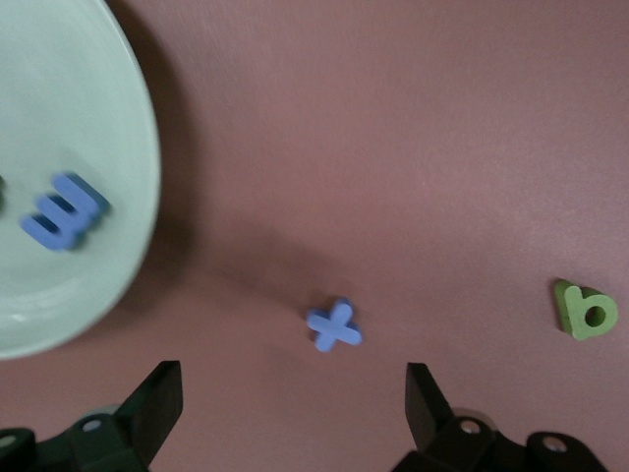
**Question:** Would the fingertips stop short of being level with the green plate @ (68, 118) if the gripper moved 3 centimetres the way it points? Write 1 for yes and 0 for no.
**Answer:** 0

**Question:** Tell me: right or left, which way does the green a-like letter @ (586, 310) have to move to be centred across the width of the photo?
**Answer:** left

**Question:** The green a-like letter @ (586, 310) is fixed in place; which horizontal direction should the green plate @ (68, 118) be shifted to reach it?
**Answer:** right

**Question:** When the green a-like letter @ (586, 310) is moved to the green plate @ (68, 118), is the motion up or down in the image?
**Answer:** up

